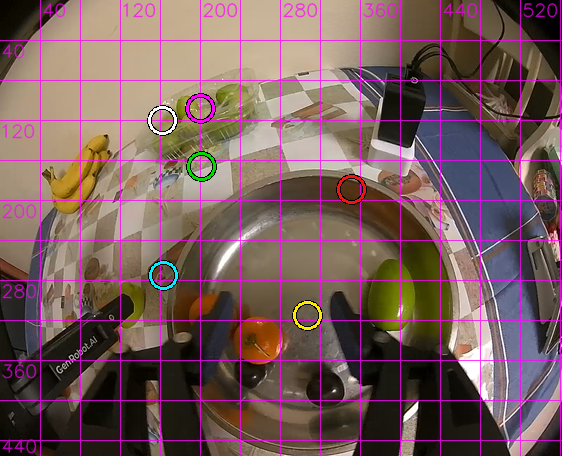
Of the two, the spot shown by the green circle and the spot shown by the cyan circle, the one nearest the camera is the spot shown by the cyan circle.
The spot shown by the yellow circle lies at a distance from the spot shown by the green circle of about 22.5 cm.
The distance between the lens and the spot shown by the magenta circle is 30.0 cm.
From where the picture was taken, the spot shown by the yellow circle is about 17.1 cm away.
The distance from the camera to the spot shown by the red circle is 17.8 cm.
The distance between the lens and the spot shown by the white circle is 27.0 cm.
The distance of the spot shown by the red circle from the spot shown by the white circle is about 30.8 cm.
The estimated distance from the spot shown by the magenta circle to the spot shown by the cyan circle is 27.9 cm.
